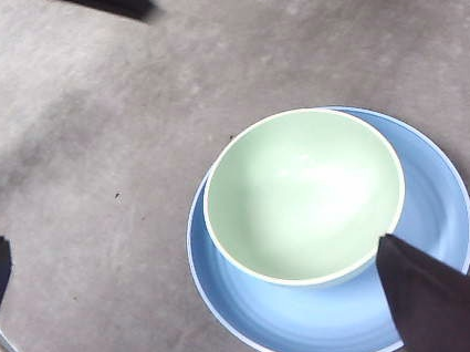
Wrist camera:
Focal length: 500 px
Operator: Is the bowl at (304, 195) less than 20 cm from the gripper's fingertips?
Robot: Nope
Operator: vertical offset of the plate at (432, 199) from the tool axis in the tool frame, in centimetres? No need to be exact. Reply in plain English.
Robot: You'd move 10 cm down.
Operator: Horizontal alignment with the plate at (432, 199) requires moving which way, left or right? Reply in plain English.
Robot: Right, as far as I can tell.
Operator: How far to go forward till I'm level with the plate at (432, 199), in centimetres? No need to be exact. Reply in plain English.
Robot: The plate at (432, 199) is 21 cm ahead.
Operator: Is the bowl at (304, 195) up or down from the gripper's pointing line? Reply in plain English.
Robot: It's down.
